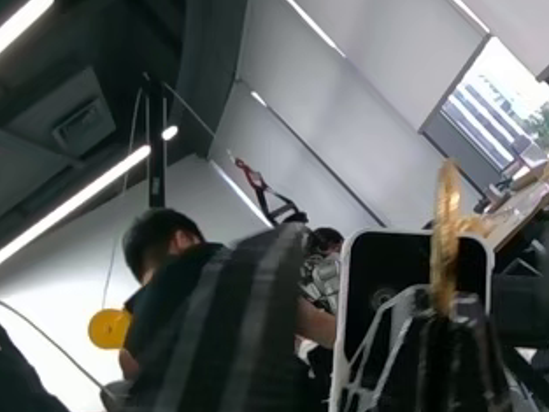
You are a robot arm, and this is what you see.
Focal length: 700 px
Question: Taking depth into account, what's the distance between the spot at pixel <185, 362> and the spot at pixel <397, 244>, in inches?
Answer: 5.2in

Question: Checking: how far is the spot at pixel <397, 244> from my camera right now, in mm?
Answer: 196mm

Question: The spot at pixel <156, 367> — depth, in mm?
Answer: 71mm

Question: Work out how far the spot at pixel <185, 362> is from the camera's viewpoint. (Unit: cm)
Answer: 7.0cm

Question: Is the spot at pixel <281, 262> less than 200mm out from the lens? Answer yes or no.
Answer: Yes

